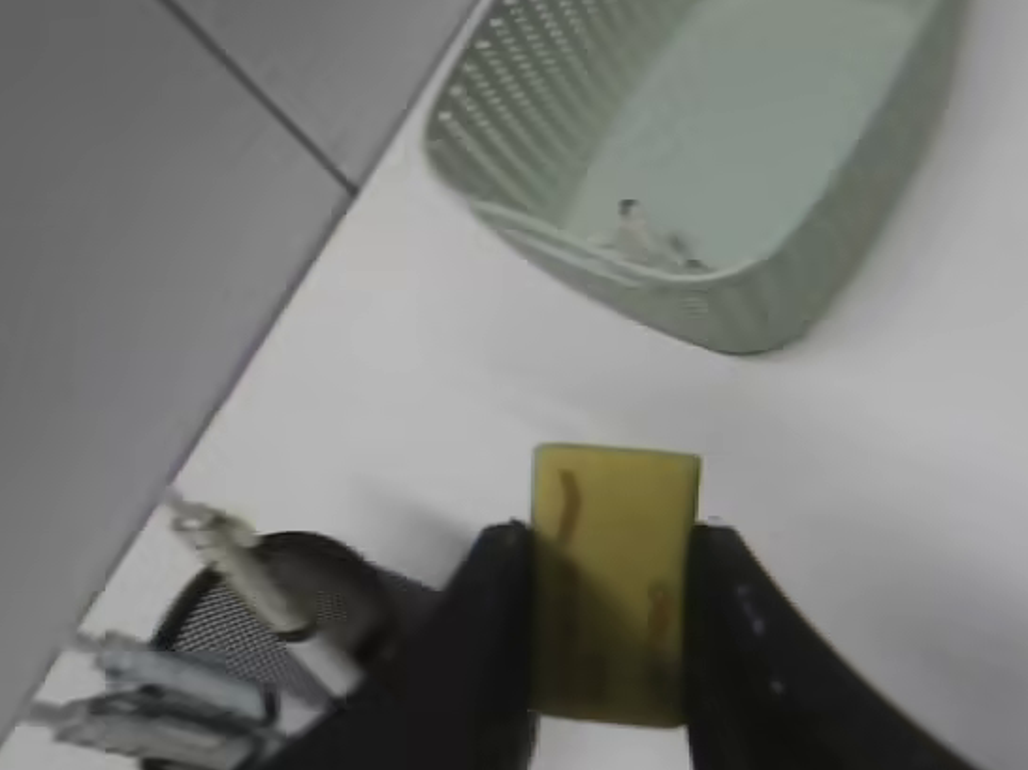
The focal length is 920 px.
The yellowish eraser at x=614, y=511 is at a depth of 4.4 inches.
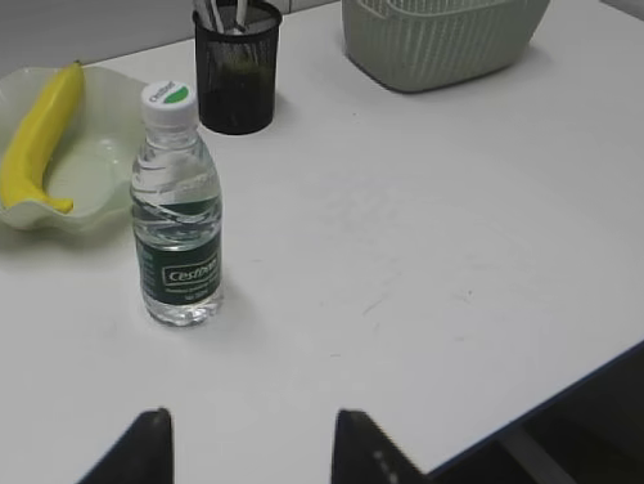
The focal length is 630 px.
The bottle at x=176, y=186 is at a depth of 14.5 inches.
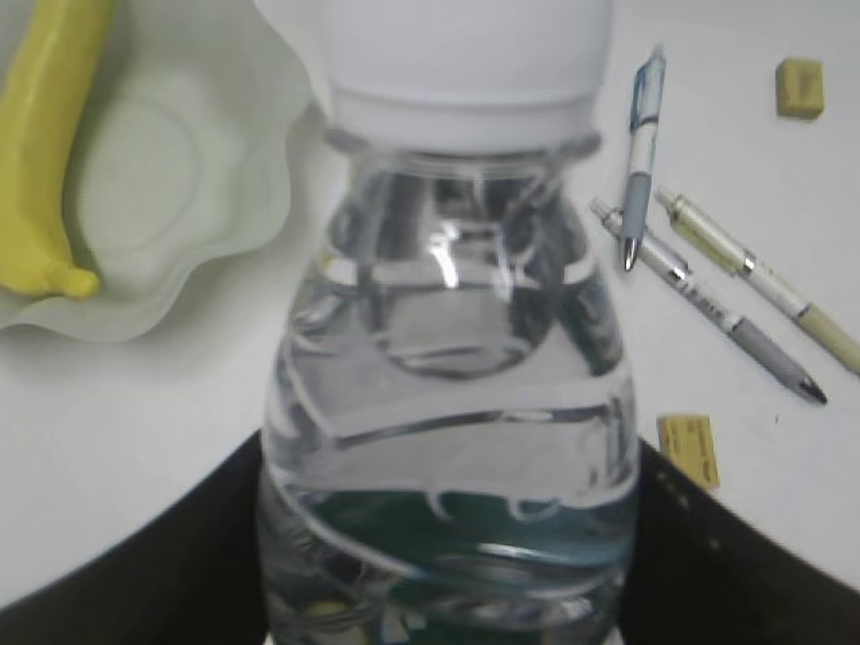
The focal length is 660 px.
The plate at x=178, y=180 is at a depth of 13.7 inches.
